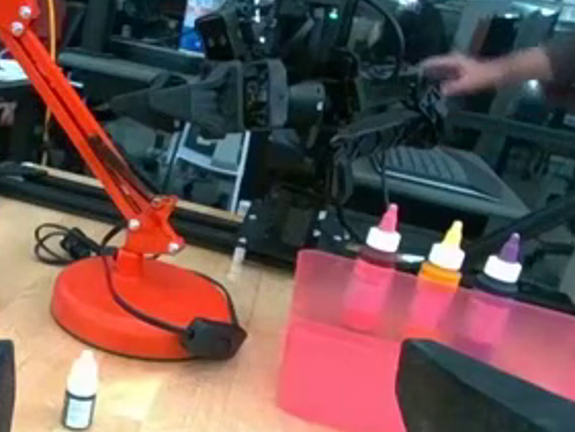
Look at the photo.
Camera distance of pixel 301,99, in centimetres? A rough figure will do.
Depth: 64 cm.

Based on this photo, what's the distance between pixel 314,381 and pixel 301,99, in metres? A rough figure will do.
Somewhere around 0.29 m.

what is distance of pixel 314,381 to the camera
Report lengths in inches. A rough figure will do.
18 in from the camera.

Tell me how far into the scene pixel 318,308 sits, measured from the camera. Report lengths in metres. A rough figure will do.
That's 0.57 m.

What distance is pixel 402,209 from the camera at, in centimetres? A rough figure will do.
About 107 cm.

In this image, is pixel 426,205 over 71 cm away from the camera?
yes

